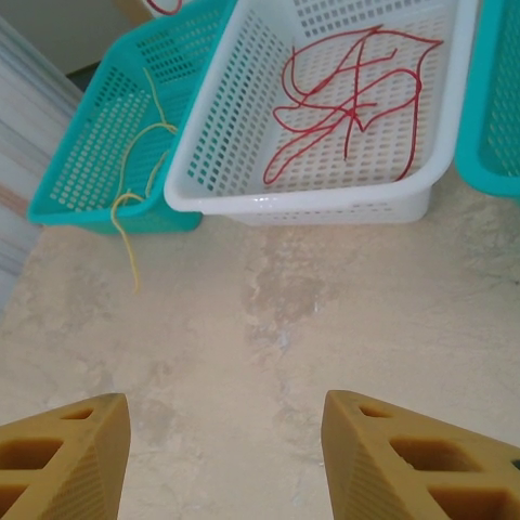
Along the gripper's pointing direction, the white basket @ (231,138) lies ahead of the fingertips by 43 cm.
